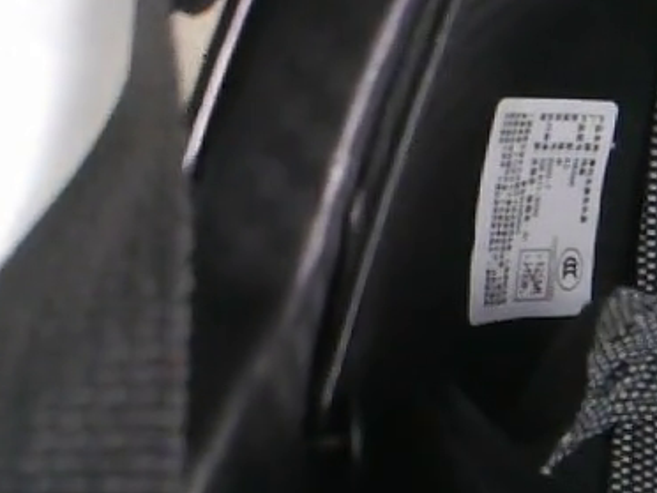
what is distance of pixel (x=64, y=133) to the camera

178 millimetres

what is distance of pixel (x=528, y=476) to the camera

92 millimetres

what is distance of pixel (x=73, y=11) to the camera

166 millimetres

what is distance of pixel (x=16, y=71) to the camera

166 millimetres

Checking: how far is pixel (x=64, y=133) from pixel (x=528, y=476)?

124 millimetres

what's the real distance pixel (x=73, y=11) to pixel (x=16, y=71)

16 millimetres

